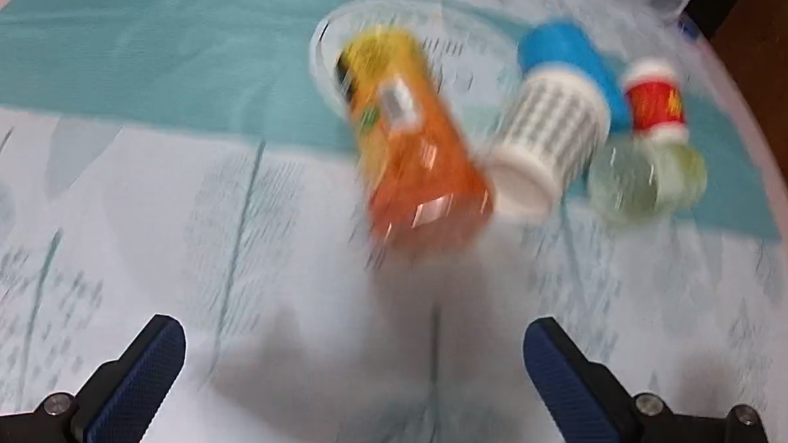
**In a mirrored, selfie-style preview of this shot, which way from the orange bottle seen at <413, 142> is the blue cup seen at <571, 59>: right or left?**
left

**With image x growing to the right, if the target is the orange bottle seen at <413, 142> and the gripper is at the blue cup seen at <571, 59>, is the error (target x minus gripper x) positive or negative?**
negative

